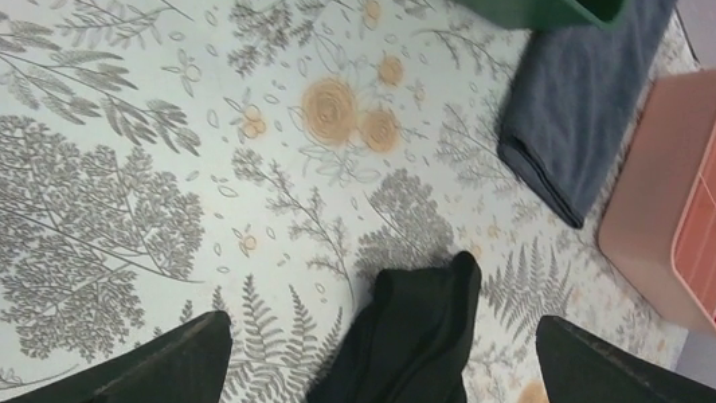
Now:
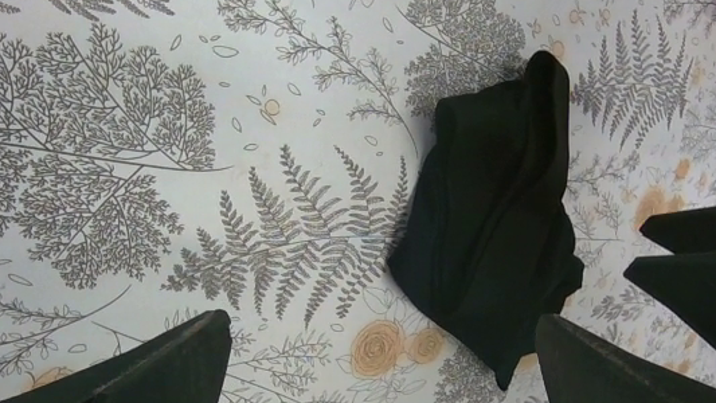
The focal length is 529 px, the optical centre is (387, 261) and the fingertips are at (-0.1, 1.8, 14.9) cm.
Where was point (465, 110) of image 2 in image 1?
[401, 281]
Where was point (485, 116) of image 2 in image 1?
[416, 289]
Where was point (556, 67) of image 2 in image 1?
[474, 265]
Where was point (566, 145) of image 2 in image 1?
[472, 328]
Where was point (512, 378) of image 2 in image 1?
out of view
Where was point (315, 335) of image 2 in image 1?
out of view
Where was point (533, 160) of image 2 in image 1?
[446, 334]
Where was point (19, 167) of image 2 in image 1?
[28, 238]
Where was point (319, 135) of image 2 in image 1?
[280, 273]
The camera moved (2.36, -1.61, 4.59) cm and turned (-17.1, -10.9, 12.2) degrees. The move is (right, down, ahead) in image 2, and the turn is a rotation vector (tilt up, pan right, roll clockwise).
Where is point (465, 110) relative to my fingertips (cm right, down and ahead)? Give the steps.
Match in image 1: (401, 281)
Lens distortion: small
With the camera's turn undone = (401, 281) rotated by (17.1, 10.9, -12.2) degrees = (492, 104)
Shift in x = 492 - 465 = 27 px
Pixels from centre = 492 - 387 = 105 px
Depth = (focal length × move right - pixels from centre × move ahead) / shift = (529 × 2.36 - 105 × 4.59) / 27 = (1248.44 - 481.95) / 27 = 766.49 / 27 = 28.4 cm
Right of the camera = (x - centre x) × depth / focal length = (465 - 387) × 28.4 / 529 = 4.2 cm
Down from the camera = (y - centre y) × depth / focal length = (110 - 261) × 28.4 / 529 = -8.1 cm
From the fingertips = (right, down, depth) - fingertips = (4.2, -8.1, 28.4) - (-0.1, 1.8, 14.9) = (4.3, -9.9, 13.5) cm
Between the fingers? no
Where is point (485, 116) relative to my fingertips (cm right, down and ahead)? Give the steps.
Match in image 1: (416, 289)
Lens distortion: small
With the camera's turn undone = (416, 289) rotated by (17.1, 10.9, -12.2) degrees = (510, 109)
Shift in x = 510 - 485 = 25 px
Pixels from centre = 510 - 387 = 123 px
Depth = (focal length × move right - pixels from centre × move ahead) / shift = (529 × 2.36 - 123 × 4.59) / 25 = (1248.44 - 564.57) / 25 = 683.87 / 25 = 27.4 cm
Right of the camera = (x - centre x) × depth / focal length = (485 - 387) × 27.4 / 529 = 5.1 cm
Down from the camera = (y - centre y) × depth / focal length = (116 - 261) × 27.4 / 529 = -7.5 cm
From the fingertips = (right, down, depth) - fingertips = (5.1, -7.5, 27.4) - (-0.1, 1.8, 14.9) = (5.2, -9.3, 12.5) cm
Between the fingers? no
